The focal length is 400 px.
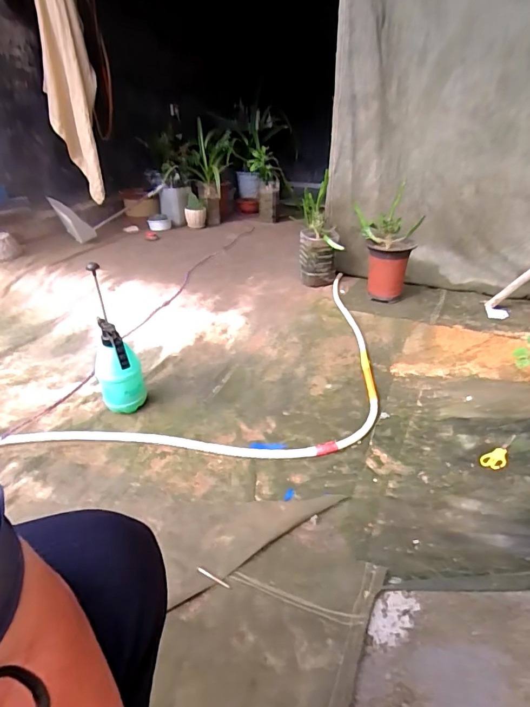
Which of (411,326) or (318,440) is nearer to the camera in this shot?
(318,440)

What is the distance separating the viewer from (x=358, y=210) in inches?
63.18

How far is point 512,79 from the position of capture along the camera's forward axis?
1231 mm

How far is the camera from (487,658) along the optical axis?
1.892 ft

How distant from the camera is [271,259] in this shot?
6.584ft

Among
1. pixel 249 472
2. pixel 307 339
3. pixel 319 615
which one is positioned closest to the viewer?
pixel 319 615

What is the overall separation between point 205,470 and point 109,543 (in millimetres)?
636

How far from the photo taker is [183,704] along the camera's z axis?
0.617m

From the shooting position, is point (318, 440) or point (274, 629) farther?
point (318, 440)

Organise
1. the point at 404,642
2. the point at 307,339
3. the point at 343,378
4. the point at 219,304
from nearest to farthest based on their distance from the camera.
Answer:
the point at 404,642
the point at 343,378
the point at 307,339
the point at 219,304

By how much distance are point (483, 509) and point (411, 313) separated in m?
0.782

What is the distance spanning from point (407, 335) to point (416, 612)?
87.2 cm

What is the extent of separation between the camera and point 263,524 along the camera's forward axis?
2.858 feet

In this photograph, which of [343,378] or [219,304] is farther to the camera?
[219,304]

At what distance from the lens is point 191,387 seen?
1.339 metres

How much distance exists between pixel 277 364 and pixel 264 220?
1.675 metres

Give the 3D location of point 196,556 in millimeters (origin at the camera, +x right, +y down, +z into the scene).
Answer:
(-138, 409, 816)

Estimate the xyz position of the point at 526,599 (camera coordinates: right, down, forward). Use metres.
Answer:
(0.404, 0.378, 0.624)

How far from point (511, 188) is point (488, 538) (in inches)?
47.10

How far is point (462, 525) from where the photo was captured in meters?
0.795

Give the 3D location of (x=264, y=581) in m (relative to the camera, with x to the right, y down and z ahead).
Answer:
(-0.001, 0.431, 0.766)

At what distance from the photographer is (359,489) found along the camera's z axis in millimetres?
927

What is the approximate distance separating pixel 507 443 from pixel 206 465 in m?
0.720
